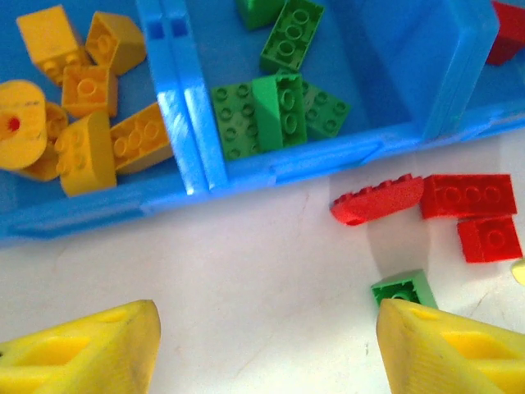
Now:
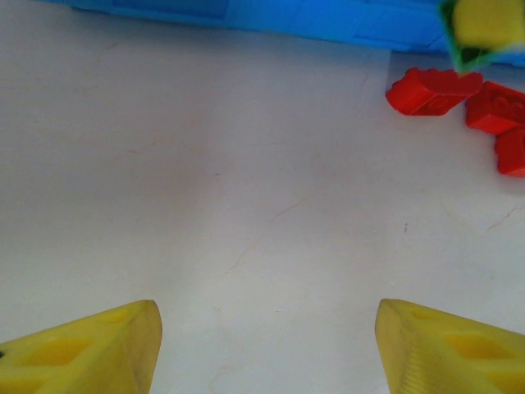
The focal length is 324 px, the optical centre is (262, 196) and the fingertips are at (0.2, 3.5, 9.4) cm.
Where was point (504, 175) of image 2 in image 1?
[470, 263]
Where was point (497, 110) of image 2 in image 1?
[447, 203]
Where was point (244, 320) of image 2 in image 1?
out of view
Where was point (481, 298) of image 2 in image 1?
out of view
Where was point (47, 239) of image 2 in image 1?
out of view
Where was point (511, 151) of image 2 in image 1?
[472, 240]
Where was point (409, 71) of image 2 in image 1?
[344, 195]
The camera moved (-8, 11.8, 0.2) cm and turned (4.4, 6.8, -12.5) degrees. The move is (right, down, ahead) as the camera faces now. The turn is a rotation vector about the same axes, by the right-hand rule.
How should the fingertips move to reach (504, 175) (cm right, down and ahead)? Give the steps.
Match in image 1: (470, 263)
Lens distortion: small
Without the rotation = (470, 263) rotated by (-4.4, -6.8, 12.5) degrees = (403, 322)
Shift in y = 322 - 175 = 147 px
Pixels from centre = 322 - 196 = 126 px
Depth = (focal length * move down - pixels from centre * move ahead) / shift = (324 * 11.8 - 126 * 0.2) / 147 = (3823.2 - 25.2) / 147 = 3798 / 147 = 25.8 cm
Right of the camera ~ 19.6 cm
Down from the camera ~ -1.7 cm
Offset = (right, down, depth) - fingertips = (19.6, -1.7, 25.8) - (0.2, 3.5, 9.4) = (19.4, -5.2, 16.4) cm
Between the fingers? no
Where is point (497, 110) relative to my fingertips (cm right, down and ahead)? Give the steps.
Match in image 1: (447, 203)
Lens distortion: small
Without the rotation = (447, 203) rotated by (-4.4, -6.8, 12.5) degrees = (393, 261)
Shift in y = 261 - 110 = 151 px
Pixels from centre = 261 - 196 = 65 px
Depth = (focal length * move down - pixels from centre * move ahead) / shift = (324 * 11.8 - 65 * 0.2) / 151 = (3823.2 - 13) / 151 = 3810.2 / 151 = 25.2 cm
Right of the camera ~ 18.5 cm
Down from the camera ~ -6.8 cm
Offset = (right, down, depth) - fingertips = (18.5, -6.8, 25.2) - (0.2, 3.5, 9.4) = (18.3, -10.3, 15.8) cm
Between the fingers? no
